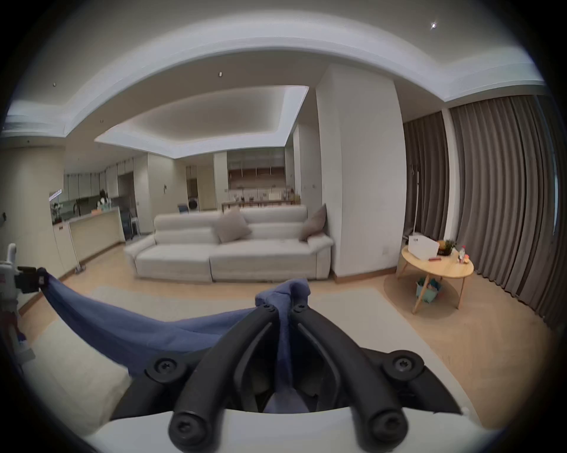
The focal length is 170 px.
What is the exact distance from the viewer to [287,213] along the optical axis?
223.5 centimetres

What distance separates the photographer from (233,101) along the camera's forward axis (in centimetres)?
233.6

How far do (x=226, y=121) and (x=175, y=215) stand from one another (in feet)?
8.17

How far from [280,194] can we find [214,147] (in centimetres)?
302.2

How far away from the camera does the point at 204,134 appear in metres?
3.84

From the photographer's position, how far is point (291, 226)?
218.1 cm

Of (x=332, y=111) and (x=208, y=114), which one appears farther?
(x=208, y=114)

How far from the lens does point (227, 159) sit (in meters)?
4.99

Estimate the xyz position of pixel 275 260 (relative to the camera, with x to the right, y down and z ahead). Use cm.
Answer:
(-7.9, 34.7, 169.2)

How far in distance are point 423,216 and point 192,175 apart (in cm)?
695.3

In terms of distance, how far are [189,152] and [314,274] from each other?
543.5cm

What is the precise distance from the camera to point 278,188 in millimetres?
5268

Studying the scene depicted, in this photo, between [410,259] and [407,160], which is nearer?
[410,259]

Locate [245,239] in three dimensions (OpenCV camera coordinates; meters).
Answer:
(-0.493, 0.169, 2.149)

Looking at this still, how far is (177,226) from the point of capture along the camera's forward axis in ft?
7.04

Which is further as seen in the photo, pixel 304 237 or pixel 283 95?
pixel 283 95

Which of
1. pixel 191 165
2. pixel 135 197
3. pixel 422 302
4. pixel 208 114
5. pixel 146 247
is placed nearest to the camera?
pixel 422 302

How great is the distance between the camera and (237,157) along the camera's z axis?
498.6 cm

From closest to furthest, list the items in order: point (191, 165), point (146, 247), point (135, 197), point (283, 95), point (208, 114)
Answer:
point (146, 247) → point (283, 95) → point (208, 114) → point (135, 197) → point (191, 165)

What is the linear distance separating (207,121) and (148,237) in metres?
2.69

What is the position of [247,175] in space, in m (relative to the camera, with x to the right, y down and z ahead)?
(-1.143, -1.624, 5.139)

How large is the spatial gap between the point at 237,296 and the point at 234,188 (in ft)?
14.17

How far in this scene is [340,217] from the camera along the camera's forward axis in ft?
4.94
